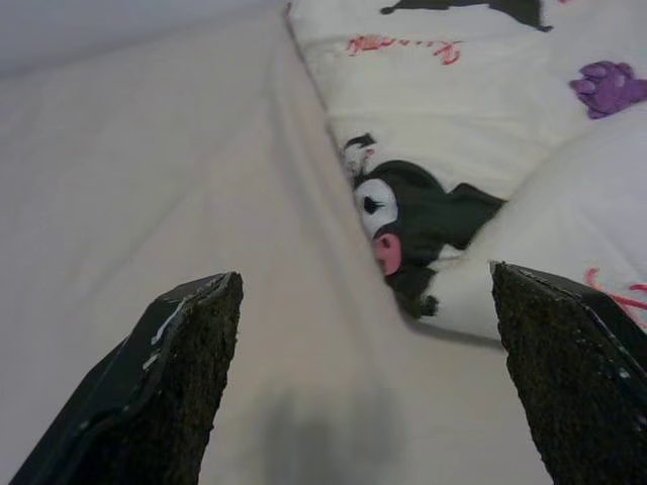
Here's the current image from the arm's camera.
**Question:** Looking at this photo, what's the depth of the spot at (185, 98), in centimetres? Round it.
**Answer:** 58 centimetres

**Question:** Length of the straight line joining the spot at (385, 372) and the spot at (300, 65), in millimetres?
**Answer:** 426 millimetres

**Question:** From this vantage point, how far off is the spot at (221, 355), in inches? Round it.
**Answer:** 4 inches

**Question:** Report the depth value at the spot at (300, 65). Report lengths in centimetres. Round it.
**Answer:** 56 centimetres

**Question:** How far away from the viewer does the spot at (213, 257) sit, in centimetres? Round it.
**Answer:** 42 centimetres

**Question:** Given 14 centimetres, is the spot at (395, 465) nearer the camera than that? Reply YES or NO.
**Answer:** NO

